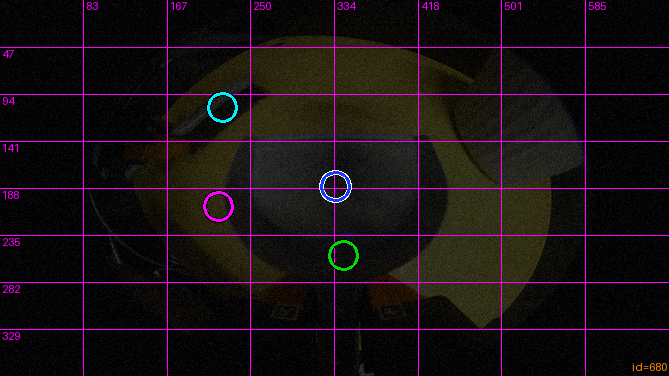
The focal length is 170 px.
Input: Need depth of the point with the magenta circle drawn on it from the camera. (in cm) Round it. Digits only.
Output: 19
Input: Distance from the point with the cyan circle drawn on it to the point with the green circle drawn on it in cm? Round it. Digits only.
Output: 29
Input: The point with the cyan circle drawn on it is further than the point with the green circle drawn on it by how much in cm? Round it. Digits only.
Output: 3
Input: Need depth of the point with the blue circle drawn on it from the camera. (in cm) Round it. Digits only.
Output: 17
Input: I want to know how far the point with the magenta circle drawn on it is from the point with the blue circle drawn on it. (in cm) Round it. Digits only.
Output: 16
